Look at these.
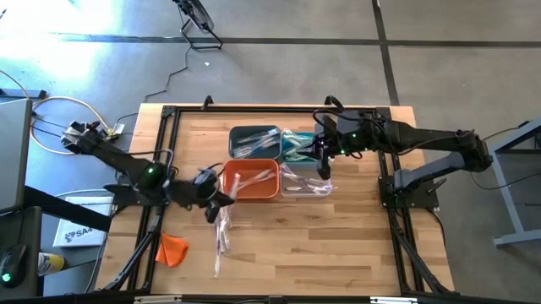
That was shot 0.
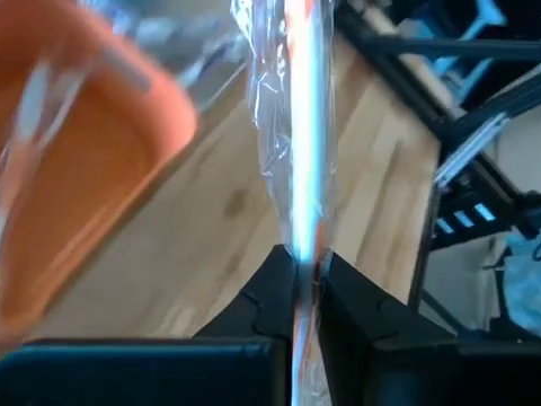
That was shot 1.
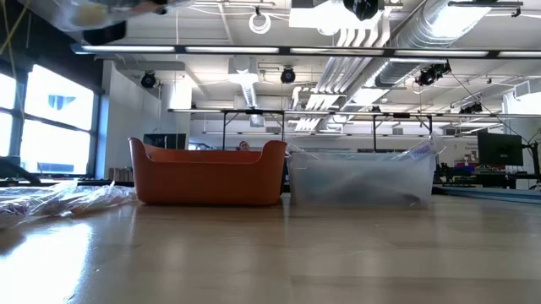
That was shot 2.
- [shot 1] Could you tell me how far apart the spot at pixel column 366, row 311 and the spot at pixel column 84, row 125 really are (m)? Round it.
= 0.29
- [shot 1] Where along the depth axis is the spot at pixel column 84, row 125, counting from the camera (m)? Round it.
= 0.29
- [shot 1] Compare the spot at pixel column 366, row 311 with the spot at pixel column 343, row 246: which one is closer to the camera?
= spot at pixel column 366, row 311
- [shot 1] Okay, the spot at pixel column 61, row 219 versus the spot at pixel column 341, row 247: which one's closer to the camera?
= spot at pixel column 61, row 219
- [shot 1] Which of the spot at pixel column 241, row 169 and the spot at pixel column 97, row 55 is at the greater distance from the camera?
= spot at pixel column 241, row 169
